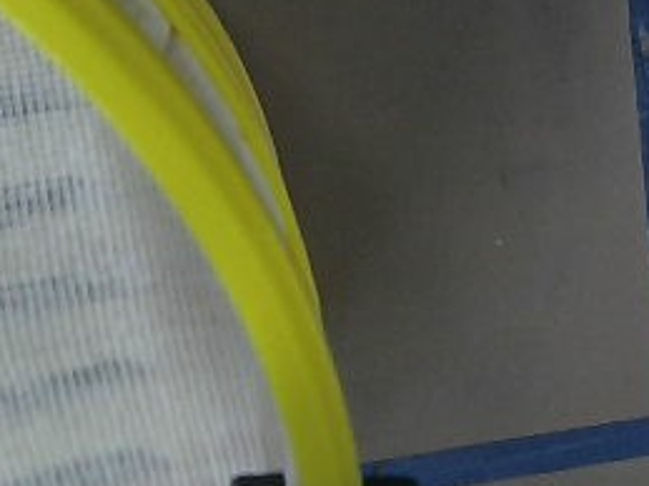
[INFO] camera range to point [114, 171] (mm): 157
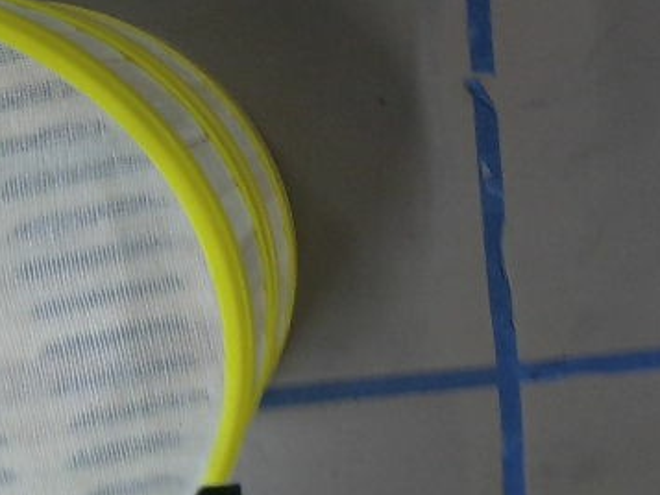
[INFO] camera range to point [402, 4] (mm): 350
